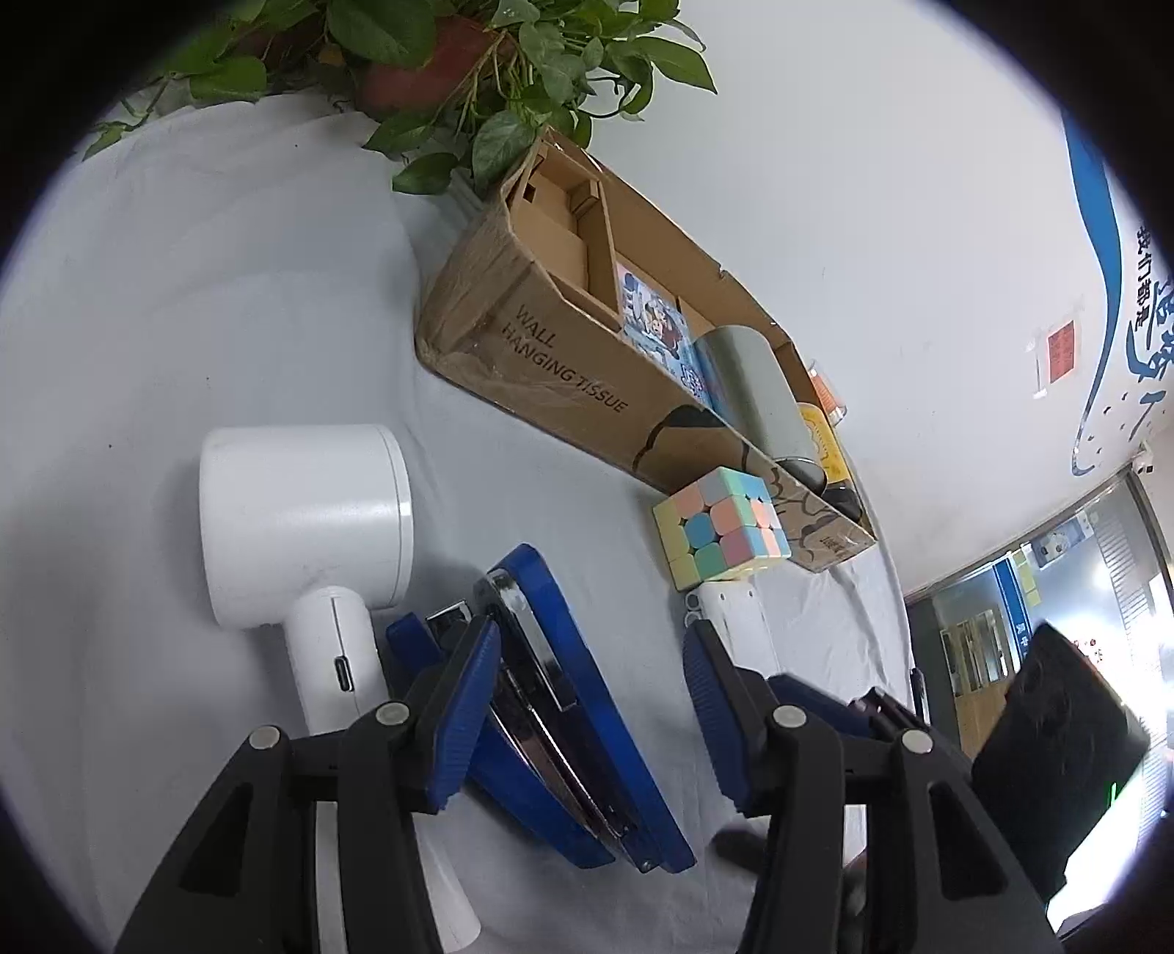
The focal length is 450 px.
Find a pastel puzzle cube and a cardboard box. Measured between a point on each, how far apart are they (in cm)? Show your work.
Pastel puzzle cube: at (719, 528), depth ≈ 24.4 cm
Cardboard box: at (519, 319), depth ≈ 18.6 cm
Offset in the image plane ≈ 14.0 cm
Depth offset = 24.4 - 18.6 = 5.8 cm
Total distance = √(offset in the image plane² + depth offset²) = √(14.0² + 5.8²) = 15.2 cm
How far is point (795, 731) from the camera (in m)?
0.069
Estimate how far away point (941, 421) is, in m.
0.904
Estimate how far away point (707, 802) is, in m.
0.195
